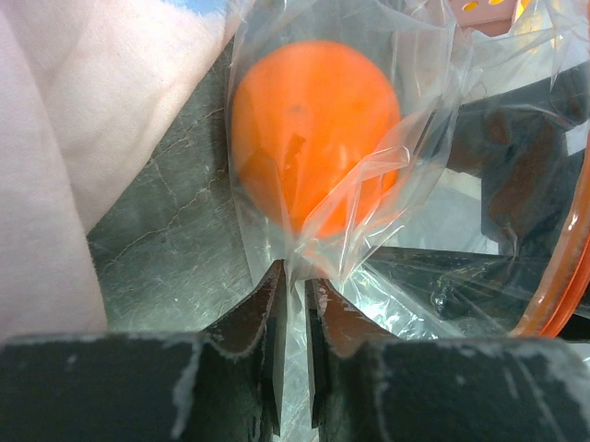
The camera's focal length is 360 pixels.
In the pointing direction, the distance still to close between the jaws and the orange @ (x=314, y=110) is 4 centimetres.
